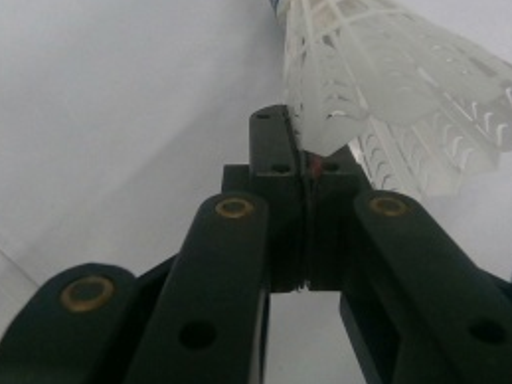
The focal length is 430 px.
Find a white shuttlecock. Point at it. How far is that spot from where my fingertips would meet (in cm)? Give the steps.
Where the fingertips would meet: at (284, 150), depth ≈ 10.8 cm
White shuttlecock: at (400, 92), depth ≈ 8.8 cm
Forward = object depth − fingertip depth = 8.8 − 10.8 = -2.0 cm
Right of the fingertips ≈ 2.3 cm
Down from the fingertips ≈ -1.1 cm
Total distance = √(forward² + right² + down²) = √((-2.0)² + 2.3² + (-1.1)²) = 3.2 cm
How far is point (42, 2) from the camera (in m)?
0.135
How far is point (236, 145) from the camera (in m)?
0.136
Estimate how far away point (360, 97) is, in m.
0.089
